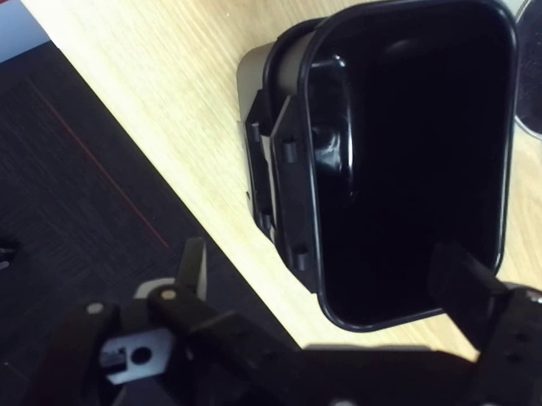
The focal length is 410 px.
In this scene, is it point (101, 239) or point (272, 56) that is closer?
point (272, 56)

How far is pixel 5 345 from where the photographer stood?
3.925ft

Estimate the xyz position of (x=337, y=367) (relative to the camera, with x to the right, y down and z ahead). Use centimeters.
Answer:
(1.4, 3.4, 8.5)

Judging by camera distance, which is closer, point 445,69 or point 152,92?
point 445,69

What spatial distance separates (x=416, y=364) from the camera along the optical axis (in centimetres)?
9.3

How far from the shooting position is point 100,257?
1.191 m

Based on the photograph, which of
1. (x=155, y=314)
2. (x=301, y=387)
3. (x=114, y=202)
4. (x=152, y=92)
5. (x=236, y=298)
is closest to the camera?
(x=301, y=387)

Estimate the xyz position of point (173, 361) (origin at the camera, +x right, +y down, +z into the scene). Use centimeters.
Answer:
(-2.8, 4.5, 11.5)

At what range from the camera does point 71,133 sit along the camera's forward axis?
106.4 centimetres

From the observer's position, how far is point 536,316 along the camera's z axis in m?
0.109

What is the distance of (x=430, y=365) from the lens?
93 mm

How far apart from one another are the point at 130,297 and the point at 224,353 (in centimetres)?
126.5

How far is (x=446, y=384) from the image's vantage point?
8.7cm

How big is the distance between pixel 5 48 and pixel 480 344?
1014 millimetres

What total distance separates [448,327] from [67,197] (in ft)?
3.220

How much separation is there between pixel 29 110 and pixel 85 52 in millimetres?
784

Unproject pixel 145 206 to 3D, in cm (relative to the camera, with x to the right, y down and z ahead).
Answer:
(-36.1, 1.1, 117.4)

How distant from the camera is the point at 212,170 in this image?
0.446 metres

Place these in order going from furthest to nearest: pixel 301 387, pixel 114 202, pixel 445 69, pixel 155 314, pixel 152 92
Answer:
1. pixel 114 202
2. pixel 152 92
3. pixel 445 69
4. pixel 155 314
5. pixel 301 387

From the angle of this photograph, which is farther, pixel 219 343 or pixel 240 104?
pixel 240 104

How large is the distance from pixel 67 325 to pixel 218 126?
35.4cm

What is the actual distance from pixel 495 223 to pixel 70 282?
1191mm

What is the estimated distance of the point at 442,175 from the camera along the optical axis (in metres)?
0.332
